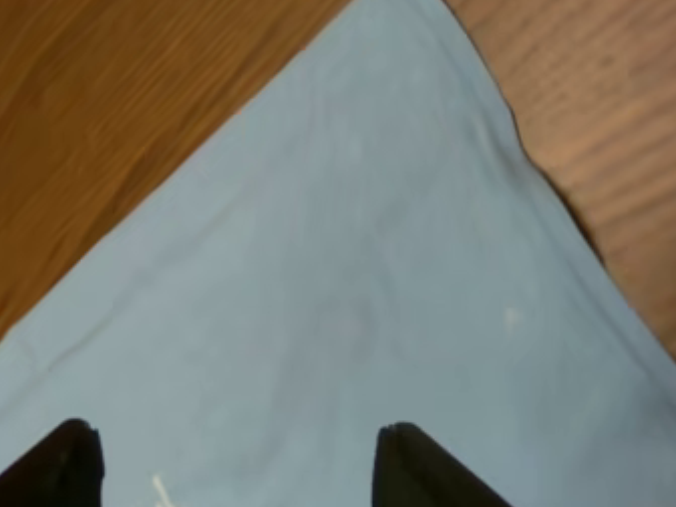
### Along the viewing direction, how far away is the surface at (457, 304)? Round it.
From where the picture was taken, the surface at (457, 304) is about 28 centimeters away.

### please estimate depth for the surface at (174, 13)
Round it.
The distance from the camera to the surface at (174, 13) is 32 centimeters.

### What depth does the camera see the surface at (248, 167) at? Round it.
Seen from the camera, the surface at (248, 167) lies at a depth of 31 centimeters.

